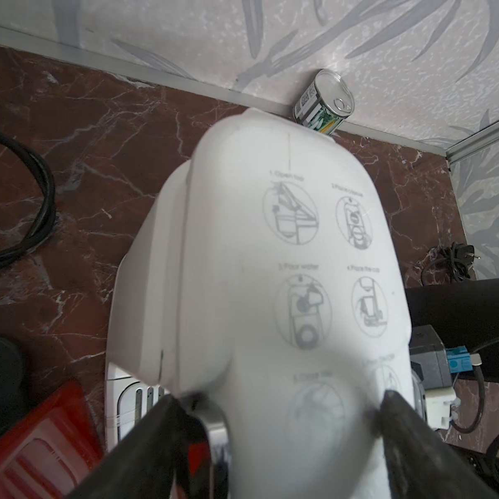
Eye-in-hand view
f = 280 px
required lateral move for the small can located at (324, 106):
Right.
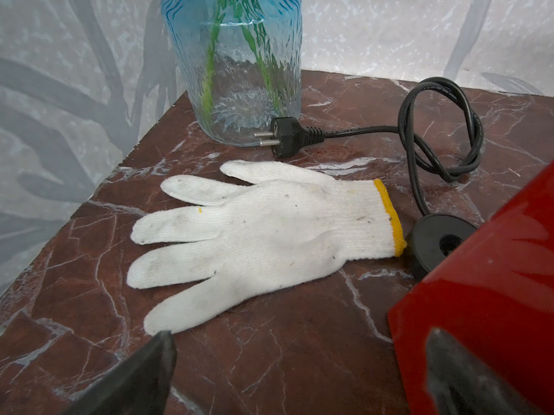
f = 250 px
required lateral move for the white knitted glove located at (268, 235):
Left.
